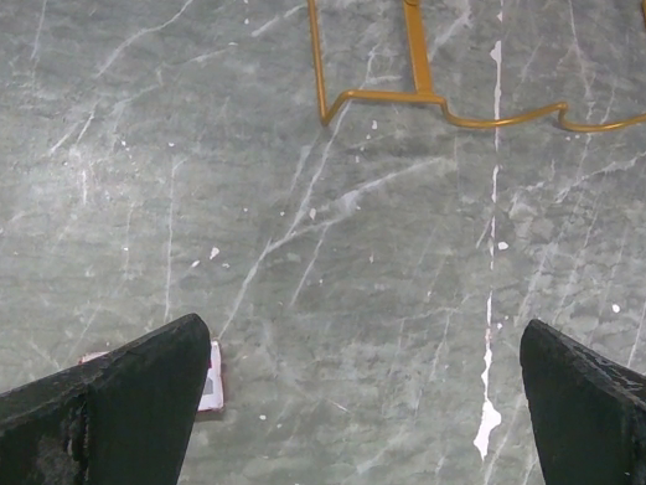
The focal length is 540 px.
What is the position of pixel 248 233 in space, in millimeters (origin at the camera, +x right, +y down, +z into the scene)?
(-45, -5, 339)

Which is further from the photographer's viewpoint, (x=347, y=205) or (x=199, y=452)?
(x=347, y=205)

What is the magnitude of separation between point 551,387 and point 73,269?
0.887ft

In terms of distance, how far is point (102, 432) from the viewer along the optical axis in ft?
0.318

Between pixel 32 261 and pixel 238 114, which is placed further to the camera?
pixel 238 114

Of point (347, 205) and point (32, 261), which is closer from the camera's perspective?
point (32, 261)

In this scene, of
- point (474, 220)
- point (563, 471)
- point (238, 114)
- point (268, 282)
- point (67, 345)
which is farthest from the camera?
point (474, 220)

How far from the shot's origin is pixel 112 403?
101 mm

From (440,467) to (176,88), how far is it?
0.961 feet

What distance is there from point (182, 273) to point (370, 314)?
0.386 ft

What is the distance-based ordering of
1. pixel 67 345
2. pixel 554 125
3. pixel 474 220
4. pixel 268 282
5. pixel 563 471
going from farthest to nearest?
pixel 554 125
pixel 474 220
pixel 268 282
pixel 67 345
pixel 563 471

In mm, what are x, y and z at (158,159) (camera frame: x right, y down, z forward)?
(-98, -50, 337)

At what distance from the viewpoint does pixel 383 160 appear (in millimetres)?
377

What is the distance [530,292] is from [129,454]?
0.335 m

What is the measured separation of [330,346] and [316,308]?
25mm

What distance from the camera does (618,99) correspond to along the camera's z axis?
1.490 feet

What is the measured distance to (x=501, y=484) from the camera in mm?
340

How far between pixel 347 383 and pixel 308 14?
0.258m

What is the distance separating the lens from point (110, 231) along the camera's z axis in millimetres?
319

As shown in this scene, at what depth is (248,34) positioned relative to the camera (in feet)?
1.223

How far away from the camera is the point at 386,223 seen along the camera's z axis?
0.365 metres

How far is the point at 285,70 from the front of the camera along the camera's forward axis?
0.374 meters

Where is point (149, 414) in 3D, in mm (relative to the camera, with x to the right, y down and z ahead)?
(-36, 36, 116)
